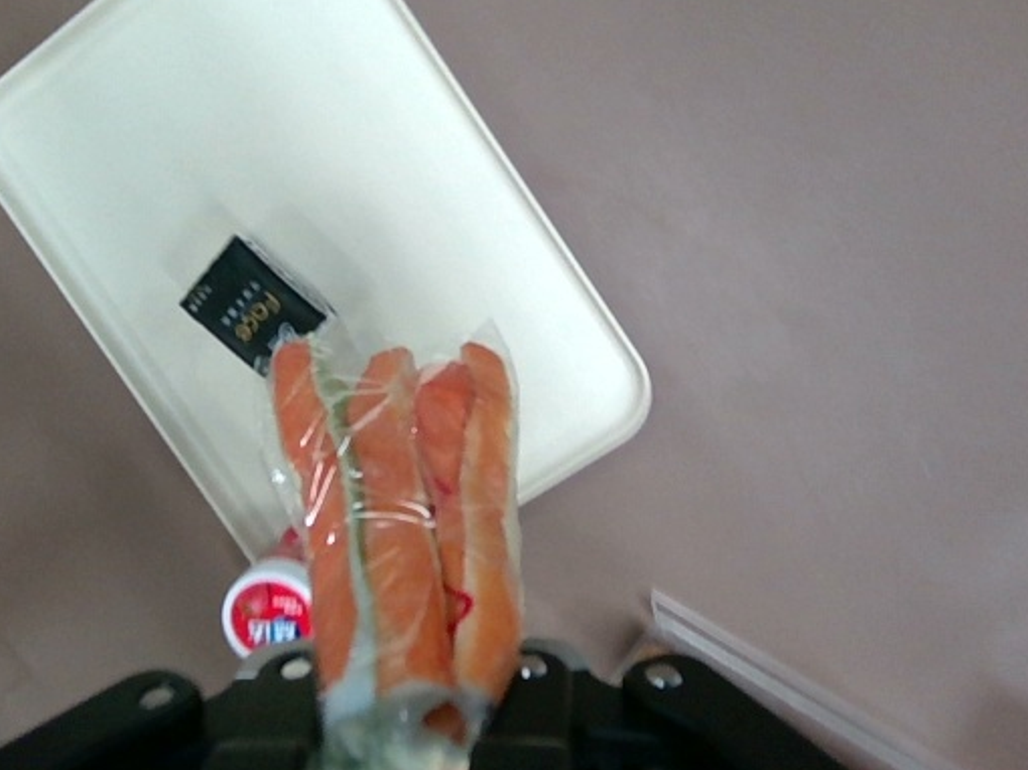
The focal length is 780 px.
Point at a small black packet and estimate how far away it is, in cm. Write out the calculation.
Location: (244, 301)
Endpoints: (225, 343), (283, 273)
Apparent size = √((283 - 225)² + (343 - 273)²) = 91 px
Physical size ≈ 5.2 cm
Depth = focal length × physical size / apparent size = 780 × 5.2 / 91 = 44.6 cm
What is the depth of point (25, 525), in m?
0.50
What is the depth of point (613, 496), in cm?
46.2
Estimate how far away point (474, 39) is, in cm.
43.7
